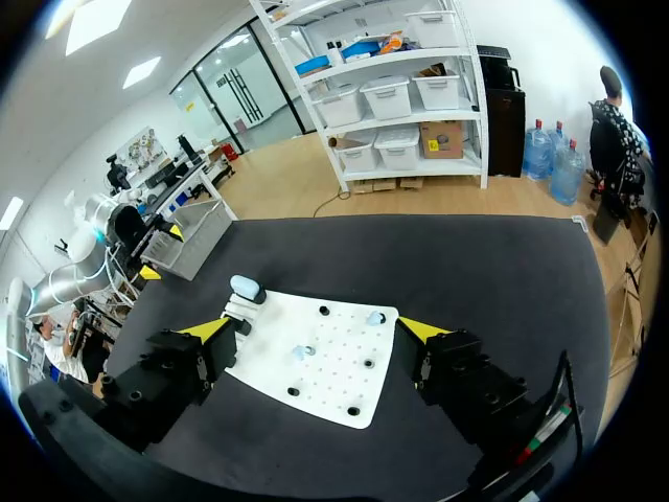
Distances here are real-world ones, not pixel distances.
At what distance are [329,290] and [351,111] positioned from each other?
131.2 centimetres

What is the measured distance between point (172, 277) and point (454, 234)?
0.699m

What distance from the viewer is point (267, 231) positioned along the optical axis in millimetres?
504

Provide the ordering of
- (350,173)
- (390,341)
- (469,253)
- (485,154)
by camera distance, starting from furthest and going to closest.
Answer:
(350,173)
(485,154)
(469,253)
(390,341)

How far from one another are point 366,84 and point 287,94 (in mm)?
2403

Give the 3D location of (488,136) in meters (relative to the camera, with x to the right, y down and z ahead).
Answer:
(1.183, -0.762, 1.089)

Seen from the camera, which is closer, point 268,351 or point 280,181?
point 268,351

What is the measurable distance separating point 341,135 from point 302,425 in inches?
67.92

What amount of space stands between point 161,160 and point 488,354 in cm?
486.5

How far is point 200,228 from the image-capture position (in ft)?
1.653

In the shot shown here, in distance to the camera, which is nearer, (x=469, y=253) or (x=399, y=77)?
(x=469, y=253)

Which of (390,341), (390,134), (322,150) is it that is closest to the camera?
(390,341)

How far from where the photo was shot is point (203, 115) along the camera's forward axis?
3.622m

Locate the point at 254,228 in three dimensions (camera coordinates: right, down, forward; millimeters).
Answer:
(-167, -39, 537)

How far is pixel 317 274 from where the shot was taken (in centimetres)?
36.4

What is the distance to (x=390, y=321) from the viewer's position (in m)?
0.254

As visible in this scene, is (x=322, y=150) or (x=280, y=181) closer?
(x=280, y=181)

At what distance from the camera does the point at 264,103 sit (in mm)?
3184

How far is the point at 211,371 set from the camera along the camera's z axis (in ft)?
0.243

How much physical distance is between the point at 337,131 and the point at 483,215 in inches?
52.43

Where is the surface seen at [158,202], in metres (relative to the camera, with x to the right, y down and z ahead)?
(-1.387, -0.355, 1.488)

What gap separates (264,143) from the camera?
3.876 meters

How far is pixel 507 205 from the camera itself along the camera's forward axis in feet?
3.565
